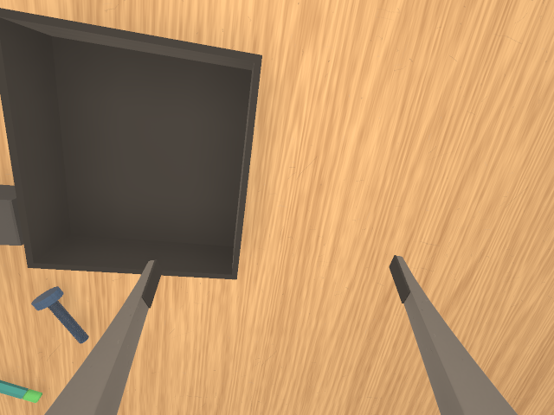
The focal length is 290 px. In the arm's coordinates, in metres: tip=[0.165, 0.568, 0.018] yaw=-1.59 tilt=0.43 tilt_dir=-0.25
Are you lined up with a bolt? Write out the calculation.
Bolt: pixel (61, 312)
Where the gripper would land: (260, 193)
Error right in the image ≈ -0.161 m
Error up in the image ≈ -0.086 m
Image right, in the arm's axes = (cos(yaw), sin(yaw)) = (cos(-1.59), sin(-1.59)) = (-0.019, -1.000)
Image up, in the arm's axes = (-sin(yaw), cos(yaw)) = (1.000, -0.019)
Move = error right × image right + error up × image up = -0.161 × (-0.019, -1.000) + (-0.086) × (1.000, -0.019) = (-0.083, 0.163) m
New position = tip + move = (0.165, 0.568) + (-0.083, 0.163) = (0.082, 0.731) m
Length of the move = √((-0.083)² + 0.163²) = 0.183 m
Lined up (within 0.02 m)? 0.183 ≥ 0.02, so no
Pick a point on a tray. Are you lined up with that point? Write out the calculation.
Tray: pixel (126, 146)
Where the gripper would land: (260, 193)
Error right in the image ≈ -0.091 m
Error up in the image ≈ 0.039 m
Image right, in the arm's axes = (cos(yaw), sin(yaw)) = (cos(-1.59), sin(-1.59)) = (-0.019, -1.000)
Image up, in the arm's axes = (-sin(yaw), cos(yaw)) = (1.000, -0.019)
Move = error right × image right + error up × image up = -0.091 × (-0.019, -1.000) + 0.039 × (1.000, -0.019) = (0.041, 0.090) m
New position = tip + move = (0.165, 0.568) + (0.041, 0.090) = (0.206, 0.658) m
Length of the move = √(0.041² + 0.090²) = 0.099 m
Lined up (within 0.02 m)? 0.099 ≥ 0.02, so no
